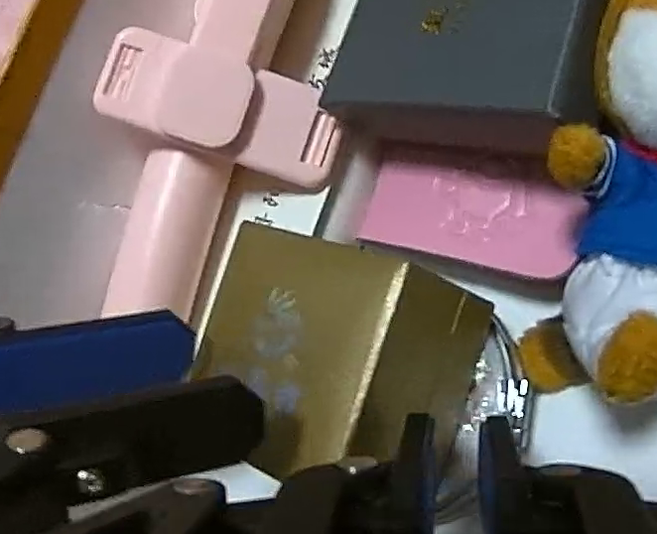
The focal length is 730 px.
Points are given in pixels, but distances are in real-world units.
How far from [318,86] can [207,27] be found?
45 millimetres

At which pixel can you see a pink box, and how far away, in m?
(470, 205), 0.206 m

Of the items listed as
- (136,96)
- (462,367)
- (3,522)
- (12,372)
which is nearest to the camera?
(3,522)

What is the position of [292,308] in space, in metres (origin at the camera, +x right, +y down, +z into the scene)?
(-0.009, 0.010, 0.179)

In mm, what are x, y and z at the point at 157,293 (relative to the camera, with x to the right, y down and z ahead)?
(-52, 8, 223)

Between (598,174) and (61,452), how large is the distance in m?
0.12

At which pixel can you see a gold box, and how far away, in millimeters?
[312, 325], 174 millimeters

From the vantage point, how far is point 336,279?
17.3 centimetres

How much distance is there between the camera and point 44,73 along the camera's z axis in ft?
0.66

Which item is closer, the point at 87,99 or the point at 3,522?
the point at 3,522

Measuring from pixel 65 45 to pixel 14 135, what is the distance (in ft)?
0.10

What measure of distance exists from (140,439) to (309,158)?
0.11 metres

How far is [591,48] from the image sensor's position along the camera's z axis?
0.533 feet

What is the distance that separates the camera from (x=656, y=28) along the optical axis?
142 mm

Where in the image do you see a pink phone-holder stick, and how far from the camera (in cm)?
[212,86], 20.7 cm

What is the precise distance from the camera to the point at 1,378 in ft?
0.53

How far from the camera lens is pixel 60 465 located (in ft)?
0.38

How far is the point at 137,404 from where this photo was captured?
130 millimetres

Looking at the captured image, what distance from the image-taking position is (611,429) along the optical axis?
18.6cm

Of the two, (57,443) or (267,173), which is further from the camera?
(267,173)

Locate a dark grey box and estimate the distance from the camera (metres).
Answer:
(480, 7), 0.178 metres
